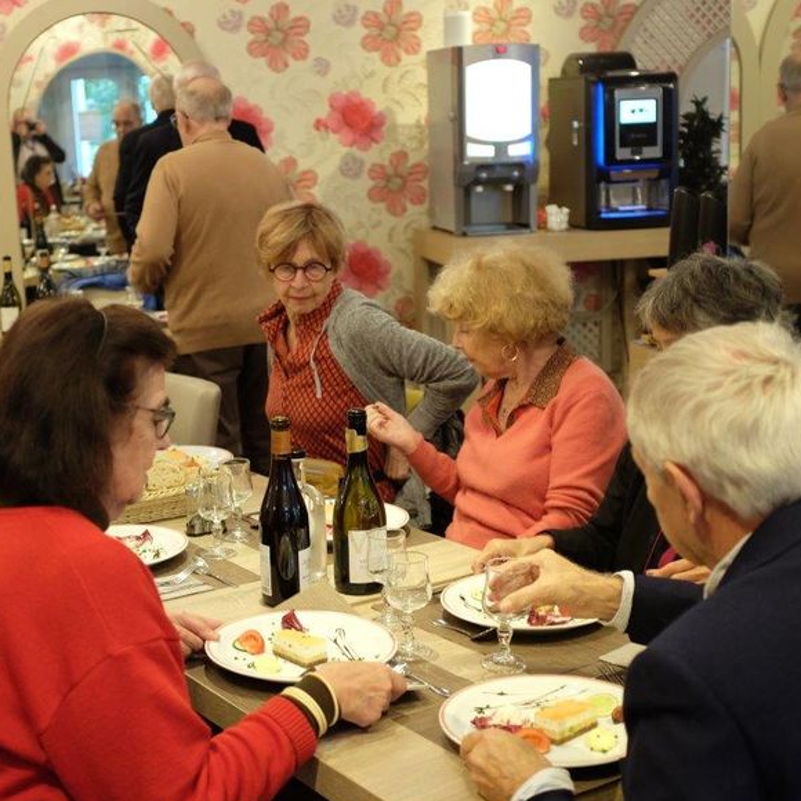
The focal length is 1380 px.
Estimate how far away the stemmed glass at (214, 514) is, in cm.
266.2
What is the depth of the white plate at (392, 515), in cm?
275.8
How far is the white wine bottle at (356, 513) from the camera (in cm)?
240.8
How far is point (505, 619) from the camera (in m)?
2.043
